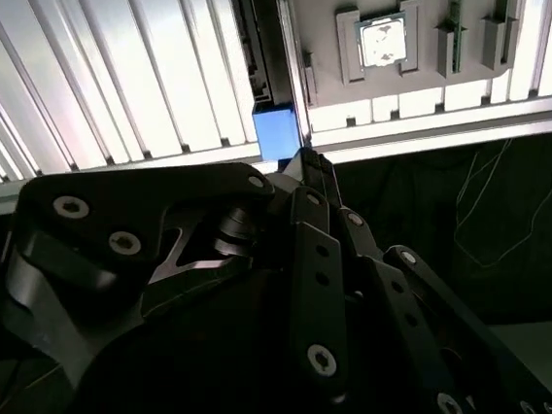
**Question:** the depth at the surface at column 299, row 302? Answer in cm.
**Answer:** 7.5 cm.

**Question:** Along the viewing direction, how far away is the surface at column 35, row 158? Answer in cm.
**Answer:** 38.4 cm.

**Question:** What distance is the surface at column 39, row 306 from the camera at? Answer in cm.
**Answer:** 7.4 cm.

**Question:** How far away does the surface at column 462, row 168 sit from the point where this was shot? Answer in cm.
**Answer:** 129.6 cm.

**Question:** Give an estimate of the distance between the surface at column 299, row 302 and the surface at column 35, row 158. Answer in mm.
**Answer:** 400 mm.

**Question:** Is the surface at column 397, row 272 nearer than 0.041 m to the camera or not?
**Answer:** No.

